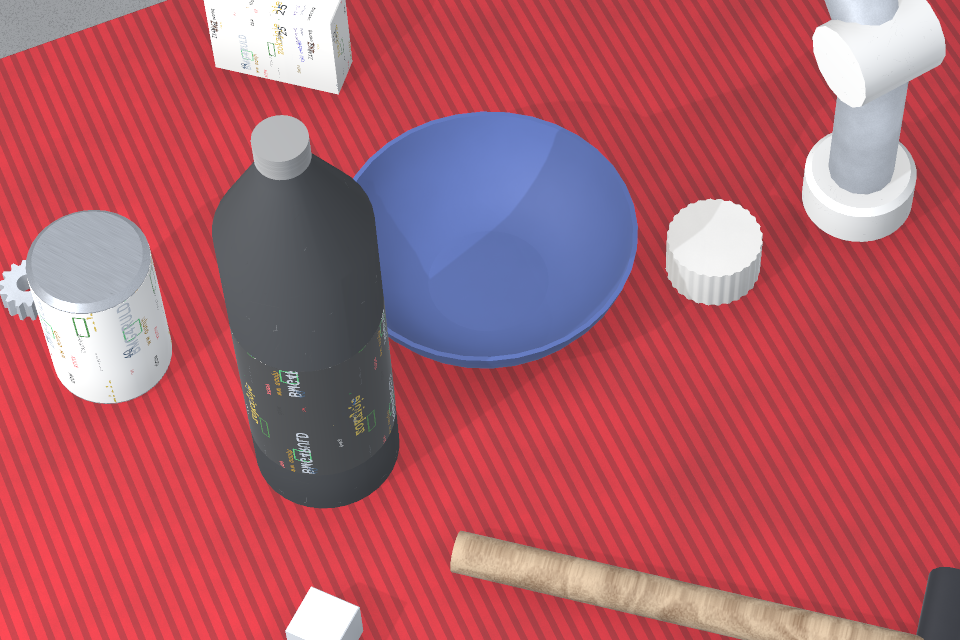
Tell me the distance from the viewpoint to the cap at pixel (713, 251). The cap at pixel (713, 251) sits about 5.5 ft away.
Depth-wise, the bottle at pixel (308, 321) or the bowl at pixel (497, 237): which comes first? The nearer one is the bottle.
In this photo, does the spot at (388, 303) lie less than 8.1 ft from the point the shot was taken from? Yes.
